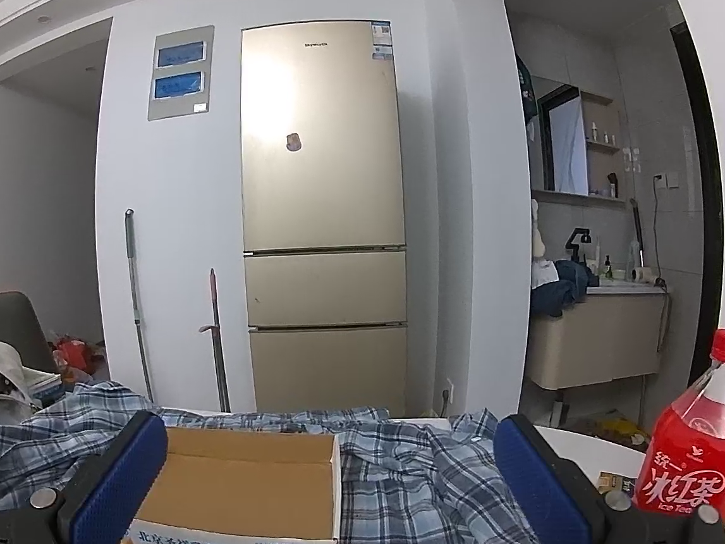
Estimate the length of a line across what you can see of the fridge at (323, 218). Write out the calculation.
True size ≈ 51.1 cm
Endpoints: (243, 221), (403, 217)
Size in the image = √((403 - 243)² + (221 - 217)²) = 160 px
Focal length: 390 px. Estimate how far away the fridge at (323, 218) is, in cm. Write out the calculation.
Depth = focal length · true size / size in the image = 390 · 51.1 / 160 = 124.6 cm
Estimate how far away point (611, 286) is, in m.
1.284
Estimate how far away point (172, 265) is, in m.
1.745
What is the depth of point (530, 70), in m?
1.532
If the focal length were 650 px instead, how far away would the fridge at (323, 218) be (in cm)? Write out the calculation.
Depth = focal length · true size / size in the image = 650 · 51.1 / 160 = 207.6 cm
